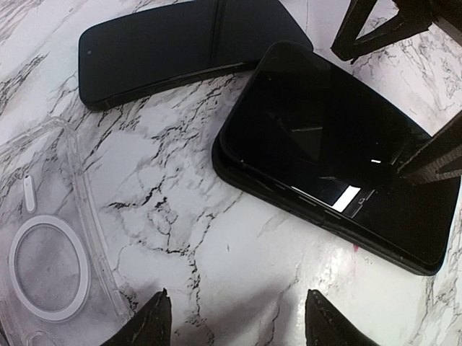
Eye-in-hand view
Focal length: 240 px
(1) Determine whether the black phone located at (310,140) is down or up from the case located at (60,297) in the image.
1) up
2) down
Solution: 1
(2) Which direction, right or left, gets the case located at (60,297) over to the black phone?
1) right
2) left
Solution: 1
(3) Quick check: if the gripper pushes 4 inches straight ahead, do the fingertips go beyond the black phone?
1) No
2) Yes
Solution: 2
